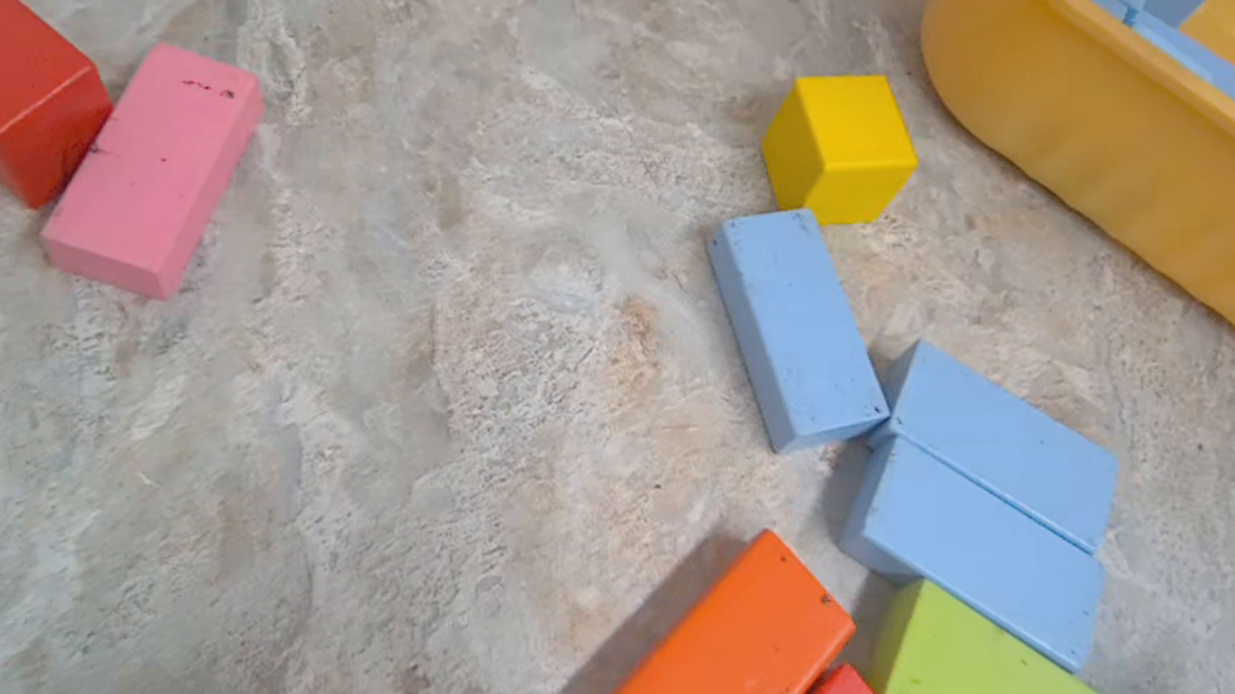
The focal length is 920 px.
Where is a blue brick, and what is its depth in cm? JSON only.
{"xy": [811, 370], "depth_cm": 22.9}
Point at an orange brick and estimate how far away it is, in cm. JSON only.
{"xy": [710, 693], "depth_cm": 19.2}
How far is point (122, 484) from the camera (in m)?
0.201
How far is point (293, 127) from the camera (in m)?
0.246
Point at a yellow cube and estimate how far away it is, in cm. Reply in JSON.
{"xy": [839, 147], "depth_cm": 24.3}
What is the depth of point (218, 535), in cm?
20.0
